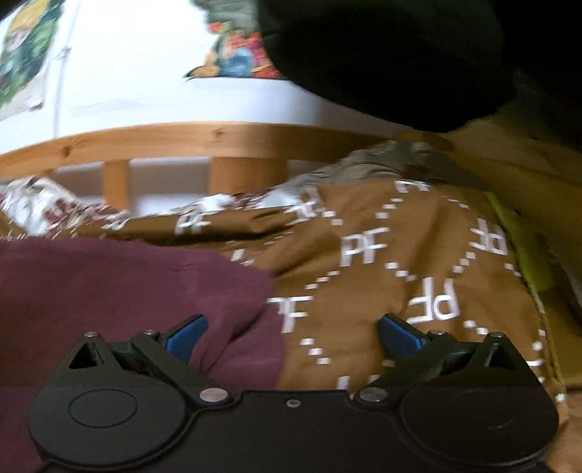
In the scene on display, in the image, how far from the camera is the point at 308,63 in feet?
0.560

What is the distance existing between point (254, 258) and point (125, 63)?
0.472 metres

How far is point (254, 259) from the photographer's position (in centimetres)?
20.3

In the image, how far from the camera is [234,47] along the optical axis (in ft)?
1.207

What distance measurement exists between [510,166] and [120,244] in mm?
452

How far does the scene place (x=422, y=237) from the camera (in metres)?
0.168

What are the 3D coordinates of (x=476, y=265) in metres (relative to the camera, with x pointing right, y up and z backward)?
(0.119, -0.010, -0.147)

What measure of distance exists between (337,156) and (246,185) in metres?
0.148

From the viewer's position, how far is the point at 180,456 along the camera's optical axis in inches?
1.40

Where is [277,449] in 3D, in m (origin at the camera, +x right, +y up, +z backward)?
(-0.003, -0.037, -0.040)

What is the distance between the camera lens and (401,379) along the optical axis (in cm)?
6.2

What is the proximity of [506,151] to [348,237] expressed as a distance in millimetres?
279

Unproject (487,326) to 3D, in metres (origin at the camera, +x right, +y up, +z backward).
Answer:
(0.106, -0.042, -0.116)

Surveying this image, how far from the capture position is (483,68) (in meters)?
0.125

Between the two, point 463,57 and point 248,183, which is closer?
point 463,57

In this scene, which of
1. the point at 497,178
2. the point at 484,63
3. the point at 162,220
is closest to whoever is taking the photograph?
the point at 484,63

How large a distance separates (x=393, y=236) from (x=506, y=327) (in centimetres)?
9.8

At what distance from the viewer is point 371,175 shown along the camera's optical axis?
27.2 cm

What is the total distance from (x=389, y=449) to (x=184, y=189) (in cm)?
45.3

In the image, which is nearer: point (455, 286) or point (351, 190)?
point (455, 286)

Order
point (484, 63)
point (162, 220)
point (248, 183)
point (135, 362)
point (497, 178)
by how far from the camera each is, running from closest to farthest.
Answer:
point (135, 362), point (484, 63), point (162, 220), point (497, 178), point (248, 183)

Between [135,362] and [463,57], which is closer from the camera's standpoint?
[135,362]

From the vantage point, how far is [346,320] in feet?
0.519
